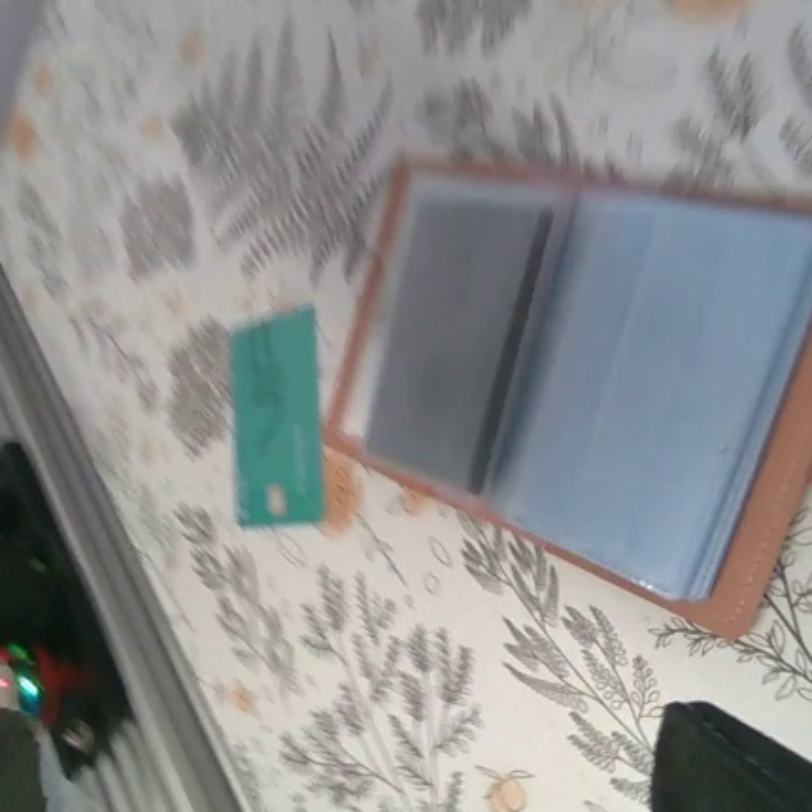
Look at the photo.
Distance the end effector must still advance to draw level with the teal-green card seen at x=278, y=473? Still 8.7 inches.
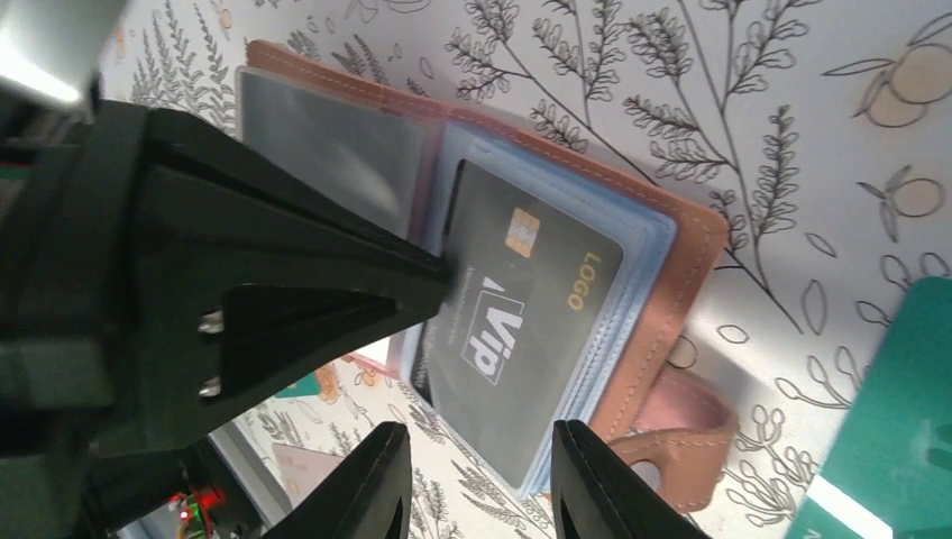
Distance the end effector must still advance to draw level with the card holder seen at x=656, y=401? Still 1.0 inches.
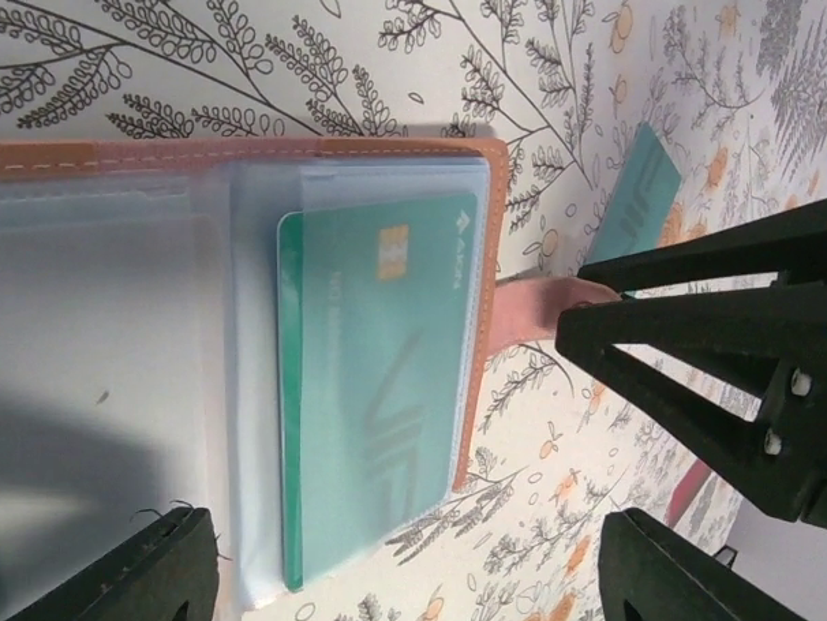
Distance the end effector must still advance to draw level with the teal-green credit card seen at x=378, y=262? Still 1.7 inches.
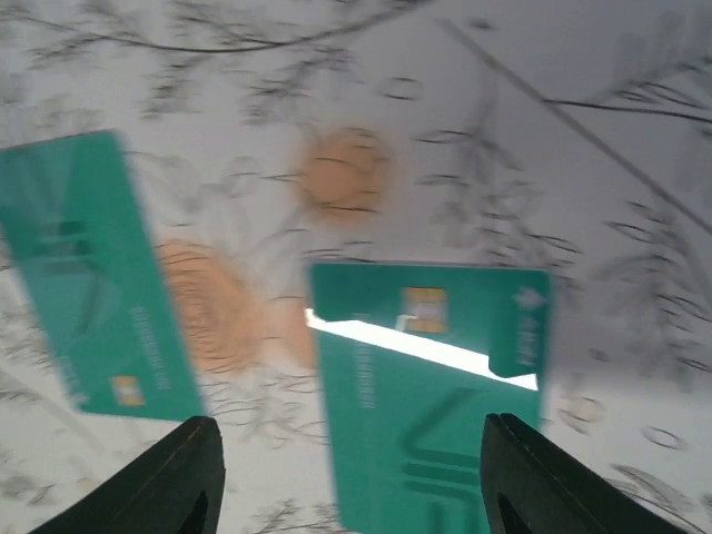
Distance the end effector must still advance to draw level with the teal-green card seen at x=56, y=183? Still 1.9 inches.
